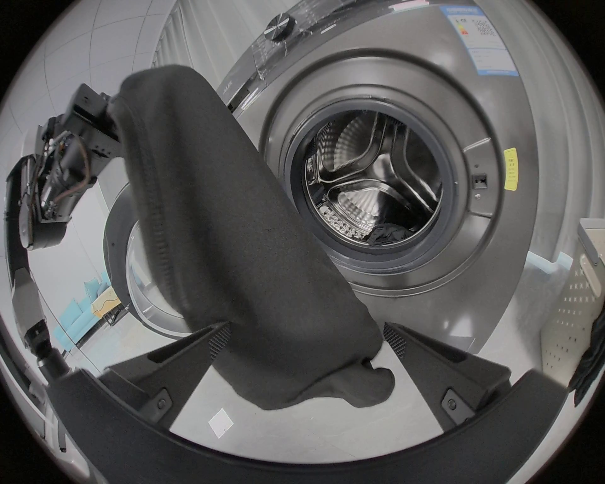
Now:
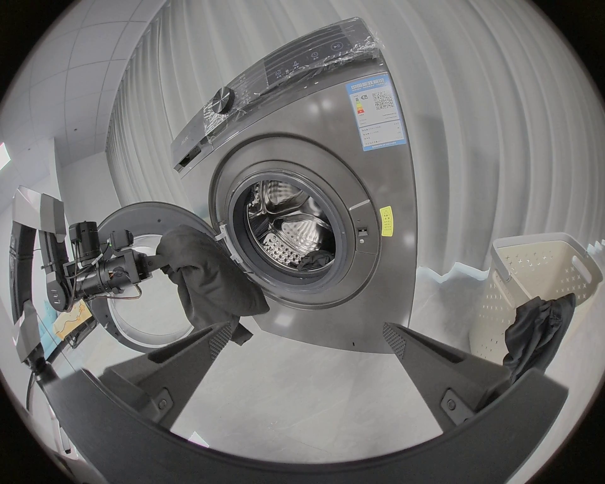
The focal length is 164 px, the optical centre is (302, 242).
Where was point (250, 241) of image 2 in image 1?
[308, 206]
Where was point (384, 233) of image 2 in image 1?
[507, 186]
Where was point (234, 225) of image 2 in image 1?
[291, 181]
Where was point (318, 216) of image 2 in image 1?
[385, 181]
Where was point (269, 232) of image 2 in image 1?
[323, 205]
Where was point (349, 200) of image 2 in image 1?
[464, 137]
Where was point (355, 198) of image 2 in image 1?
[472, 135]
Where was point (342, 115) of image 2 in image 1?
[445, 33]
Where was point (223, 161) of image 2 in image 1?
[281, 97]
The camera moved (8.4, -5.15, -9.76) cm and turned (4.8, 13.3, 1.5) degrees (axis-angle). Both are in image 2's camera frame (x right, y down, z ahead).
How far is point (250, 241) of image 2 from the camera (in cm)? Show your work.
In image 1: (308, 206)
Lens distortion: small
Without the rotation = (308, 206) rotated by (-4.8, -13.3, -1.5) degrees = (269, 220)
Shift in y = 220 − 241 = -21 px
Pixels from centre = 220 − 242 = -22 px
Depth = (focal length × move down − pixels from centre × move ahead) ÷ shift = (164 × (-5.15) − (-22) × (-9.76)) ÷ (-21) = (-844.6 − 214.72) ÷ (-21) = -1059.32 ÷ (-21) = 50.4 cm
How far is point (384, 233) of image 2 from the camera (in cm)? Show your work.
In image 1: (507, 186)
Lens distortion: too large to triangulate
Depth by eye ≈ 27.5 cm
